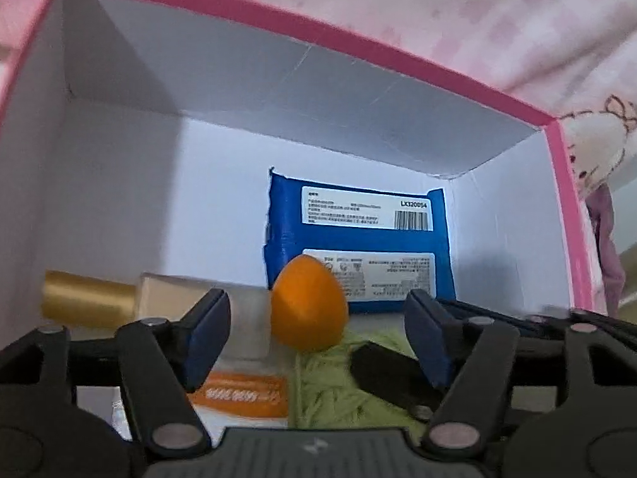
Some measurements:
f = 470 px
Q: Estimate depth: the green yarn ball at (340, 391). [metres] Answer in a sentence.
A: The green yarn ball at (340, 391) has a depth from the camera of 0.205 m.
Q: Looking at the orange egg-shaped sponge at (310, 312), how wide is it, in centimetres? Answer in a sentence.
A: The real width of the orange egg-shaped sponge at (310, 312) is roughly 3.8 cm.
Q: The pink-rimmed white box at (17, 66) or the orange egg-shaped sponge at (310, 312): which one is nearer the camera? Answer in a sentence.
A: The pink-rimmed white box at (17, 66) and the orange egg-shaped sponge at (310, 312) differ in depth, and the closer of them is the pink-rimmed white box.
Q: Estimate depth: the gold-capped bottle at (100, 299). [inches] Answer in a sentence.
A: The gold-capped bottle at (100, 299) appears at a camera distance of 7.8 in.
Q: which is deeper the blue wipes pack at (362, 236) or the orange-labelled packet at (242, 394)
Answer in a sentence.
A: Of the pair the blue wipes pack at (362, 236) and the orange-labelled packet at (242, 394), the one farther out is the blue wipes pack.
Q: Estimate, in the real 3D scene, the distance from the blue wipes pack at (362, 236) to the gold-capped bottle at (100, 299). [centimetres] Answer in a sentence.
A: Taking depth into account, the blue wipes pack at (362, 236) and the gold-capped bottle at (100, 299) are 15.6 cm apart.
